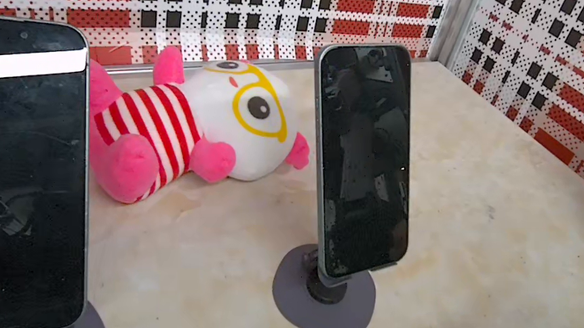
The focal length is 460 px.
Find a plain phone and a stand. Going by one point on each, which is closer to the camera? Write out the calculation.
Plain phone: at (362, 74), depth ≈ 29.6 cm
Stand: at (322, 305), depth ≈ 35.6 cm
Compare the depths: 29.6 < 35.6
Closer to the camera: plain phone
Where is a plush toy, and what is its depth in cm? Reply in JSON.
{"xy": [209, 125], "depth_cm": 38.9}
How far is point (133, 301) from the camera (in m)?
0.32
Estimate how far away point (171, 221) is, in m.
0.38
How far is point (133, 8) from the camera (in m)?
0.55
